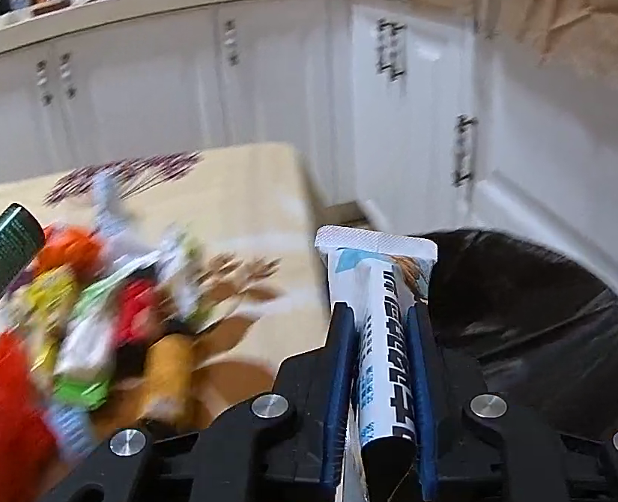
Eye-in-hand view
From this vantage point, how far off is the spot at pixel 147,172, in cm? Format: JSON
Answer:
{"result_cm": 44.5}
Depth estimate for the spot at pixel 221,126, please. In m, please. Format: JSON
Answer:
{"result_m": 1.195}
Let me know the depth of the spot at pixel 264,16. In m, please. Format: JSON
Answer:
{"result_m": 1.052}
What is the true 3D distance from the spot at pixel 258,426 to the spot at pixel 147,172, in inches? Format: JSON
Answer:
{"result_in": 16.4}
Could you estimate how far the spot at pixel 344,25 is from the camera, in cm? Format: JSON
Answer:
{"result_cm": 110.3}
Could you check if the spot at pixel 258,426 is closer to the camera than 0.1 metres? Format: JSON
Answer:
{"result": true}
